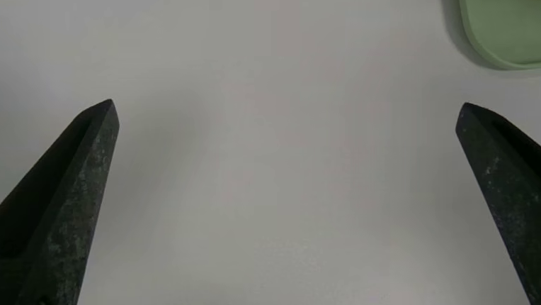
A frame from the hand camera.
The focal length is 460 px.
depth from camera for the surface at (320, 104)
In m, please. Format: JSON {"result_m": 0.282}
how far away is the surface at (429, 152) from the surface at (320, 104)
In m, please. Format: JSON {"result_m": 0.073}
the depth at the surface at (263, 147)? In m, please. Format: JSON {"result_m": 0.275}
What depth would a depth sensor at the camera report for the surface at (100, 41)? In m, please. Format: JSON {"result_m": 0.273}
Find out if the surface at (479, 79) is farther than 0.18 m from the camera
Format: JSON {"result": true}
Work out how far the surface at (314, 120) is from the camera's viewpoint. In m, please. Format: JSON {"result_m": 0.280}
